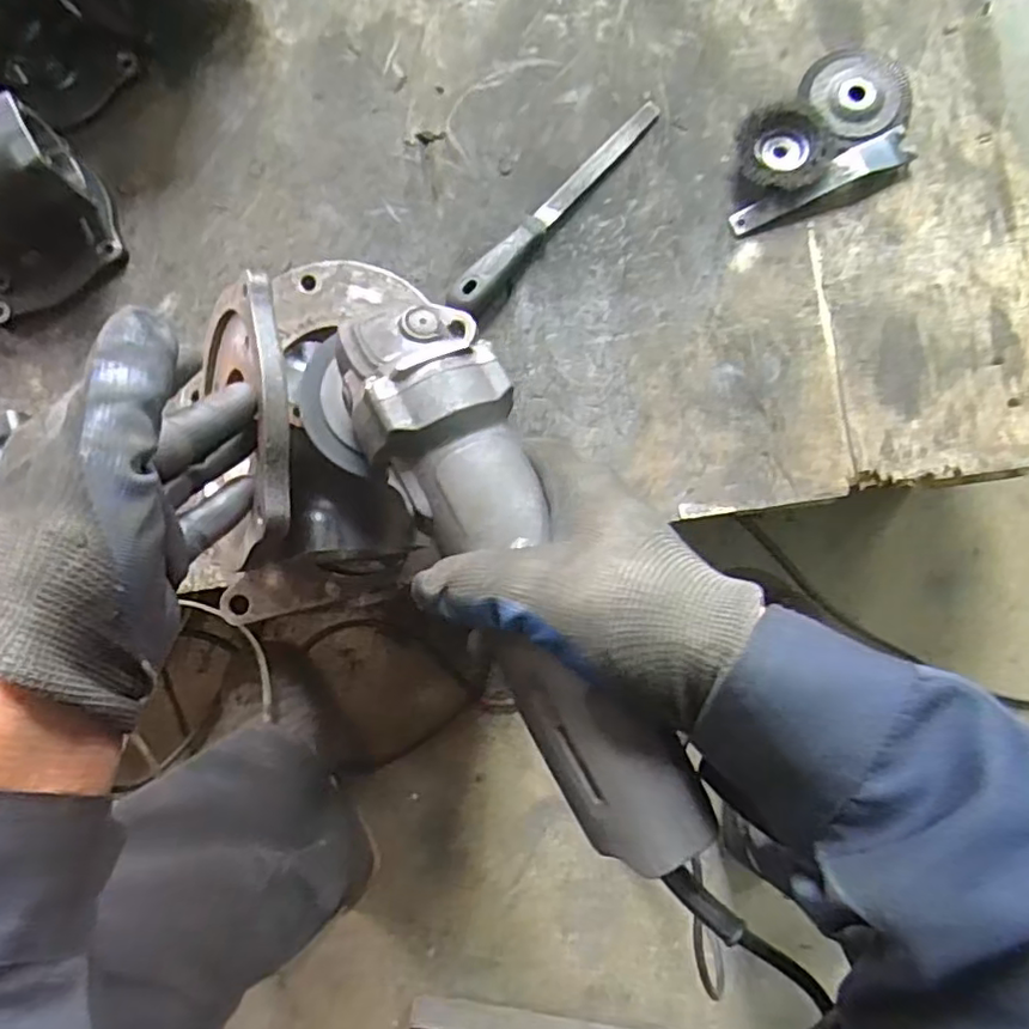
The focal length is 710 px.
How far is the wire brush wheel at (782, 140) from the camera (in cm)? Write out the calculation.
Opposite edges: (735, 145), (829, 145)
Physical size ≈ 8.3 cm
Apparent size = 829 − 735 = 94 px
Depth = focal length × physical size / apparent size = 710 × 8.3 / 94 = 62.7 cm
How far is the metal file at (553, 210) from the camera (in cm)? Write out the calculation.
Opposite edges: (651, 101), (459, 309)
Physical size ≈ 24.9 cm
Apparent size = √((651 − 459)² + (309 − 101)²) = 283 px
Depth = focal length × physical size / apparent size = 710 × 24.9 / 283 = 62.5 cm
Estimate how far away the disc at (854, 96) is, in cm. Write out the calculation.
Opposite edges: (797, 97), (912, 97)
Physical size ≈ 10.2 cm
Apparent size = 912 − 797 = 115 px
Depth = focal length × physical size / apparent size = 710 × 10.2 / 115 = 63.0 cm
